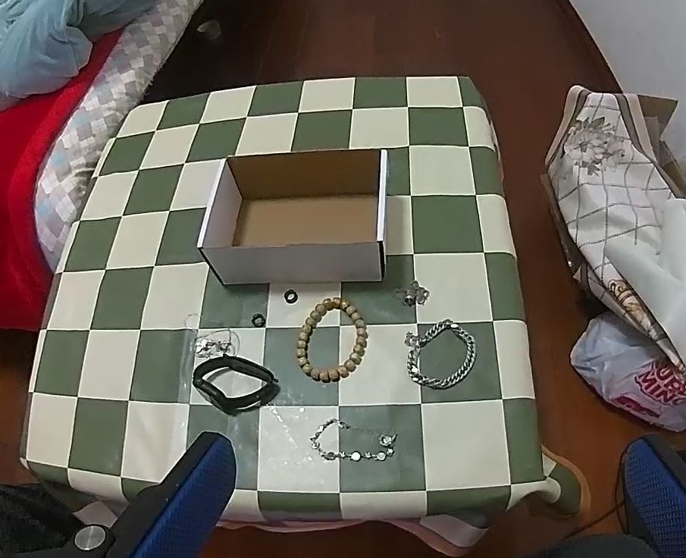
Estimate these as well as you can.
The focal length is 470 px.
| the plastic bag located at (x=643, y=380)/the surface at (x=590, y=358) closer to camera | plastic bag located at (x=643, y=380) |
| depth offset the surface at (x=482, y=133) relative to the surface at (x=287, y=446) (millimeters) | 163 |
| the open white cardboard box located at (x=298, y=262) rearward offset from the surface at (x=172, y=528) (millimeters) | 376 |
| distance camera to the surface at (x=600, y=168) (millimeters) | 792 |
